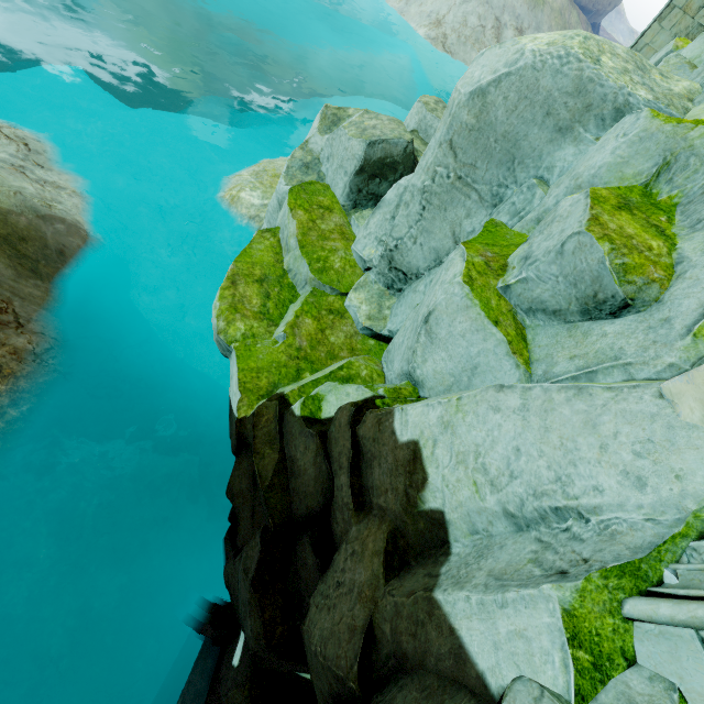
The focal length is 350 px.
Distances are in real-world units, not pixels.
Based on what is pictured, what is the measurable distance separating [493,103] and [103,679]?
11320 millimetres

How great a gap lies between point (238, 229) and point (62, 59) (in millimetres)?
22651

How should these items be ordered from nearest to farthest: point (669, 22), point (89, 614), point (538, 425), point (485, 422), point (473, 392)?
point (538, 425)
point (485, 422)
point (473, 392)
point (89, 614)
point (669, 22)

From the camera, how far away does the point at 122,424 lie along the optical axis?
8.18m

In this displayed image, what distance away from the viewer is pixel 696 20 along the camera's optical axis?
9.46 meters

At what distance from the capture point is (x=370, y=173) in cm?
868

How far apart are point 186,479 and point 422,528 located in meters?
6.96

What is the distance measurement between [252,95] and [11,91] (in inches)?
642

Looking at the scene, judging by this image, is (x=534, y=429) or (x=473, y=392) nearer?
(x=534, y=429)

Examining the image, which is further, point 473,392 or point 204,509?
point 204,509

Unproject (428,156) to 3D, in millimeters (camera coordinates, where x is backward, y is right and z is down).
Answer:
(-5941, 1290, -3296)

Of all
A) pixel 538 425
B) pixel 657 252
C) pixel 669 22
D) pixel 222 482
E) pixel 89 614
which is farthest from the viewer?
pixel 669 22

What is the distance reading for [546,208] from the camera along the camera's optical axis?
15.6ft

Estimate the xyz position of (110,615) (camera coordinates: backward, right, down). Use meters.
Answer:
(-6.66, -4.57, 4.98)

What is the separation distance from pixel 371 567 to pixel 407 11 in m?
41.0

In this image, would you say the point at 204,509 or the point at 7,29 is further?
the point at 7,29

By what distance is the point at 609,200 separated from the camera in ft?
12.1

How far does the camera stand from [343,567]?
3529 mm

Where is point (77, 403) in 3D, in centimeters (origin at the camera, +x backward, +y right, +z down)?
(-796, -621, 116)

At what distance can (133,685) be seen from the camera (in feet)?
20.8

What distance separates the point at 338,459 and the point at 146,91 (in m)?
32.6

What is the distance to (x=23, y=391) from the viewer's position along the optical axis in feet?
24.5

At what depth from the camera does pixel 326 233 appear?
27.1 feet
